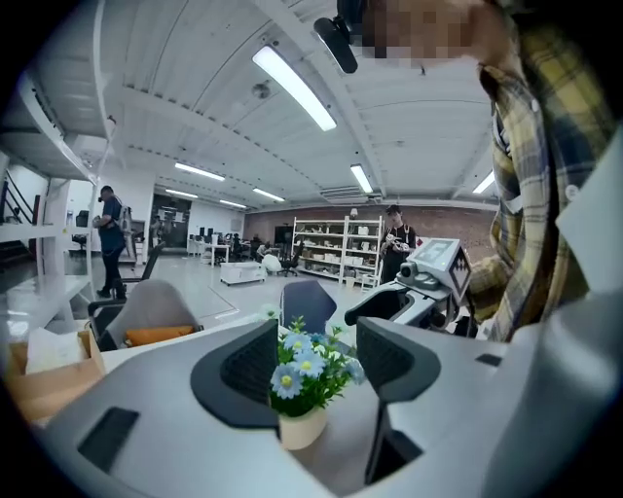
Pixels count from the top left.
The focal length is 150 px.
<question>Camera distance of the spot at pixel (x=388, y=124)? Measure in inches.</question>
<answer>About 66.2 inches from the camera.</answer>
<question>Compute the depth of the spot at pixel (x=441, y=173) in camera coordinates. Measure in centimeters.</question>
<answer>Its depth is about 251.7 centimeters.</answer>
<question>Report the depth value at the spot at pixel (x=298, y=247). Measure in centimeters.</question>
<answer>Depth: 493.0 centimeters.</answer>
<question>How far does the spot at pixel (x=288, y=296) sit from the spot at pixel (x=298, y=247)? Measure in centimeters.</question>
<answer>413.0 centimeters or so.</answer>
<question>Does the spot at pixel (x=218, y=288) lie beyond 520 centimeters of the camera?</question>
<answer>No</answer>
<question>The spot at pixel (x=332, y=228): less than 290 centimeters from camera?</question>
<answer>No</answer>
